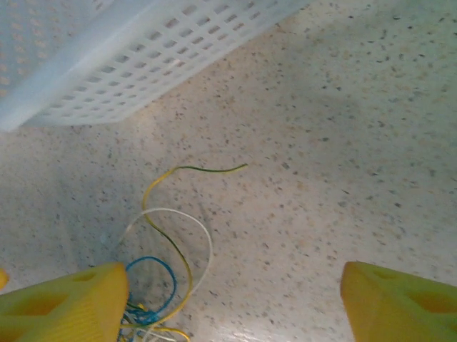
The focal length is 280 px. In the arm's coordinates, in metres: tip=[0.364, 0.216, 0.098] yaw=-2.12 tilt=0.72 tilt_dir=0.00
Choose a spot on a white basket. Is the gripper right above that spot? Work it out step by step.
White basket: pixel (83, 60)
Spot straight below the gripper: (291, 248)
Offset right in the image ≈ -0.053 m
Offset up in the image ≈ 0.080 m
Image right, in the arm's axes = (cos(yaw), sin(yaw)) = (cos(-2.12), sin(-2.12)) = (-0.522, -0.853)
Image up, in the arm's axes = (-sin(yaw), cos(yaw)) = (0.853, -0.522)
Move = offset right × image right + offset up × image up = -0.053 × (-0.522, -0.853) + 0.080 × (0.853, -0.522) = (0.096, 0.003) m
Goal = tip + move = (0.364, 0.216) + (0.096, 0.003) = (0.460, 0.219) m
Distance to move = √(0.096² + 0.003²) = 0.096 m
Lined up (within 0.02 m)? 0.096 ≥ 0.02, so no
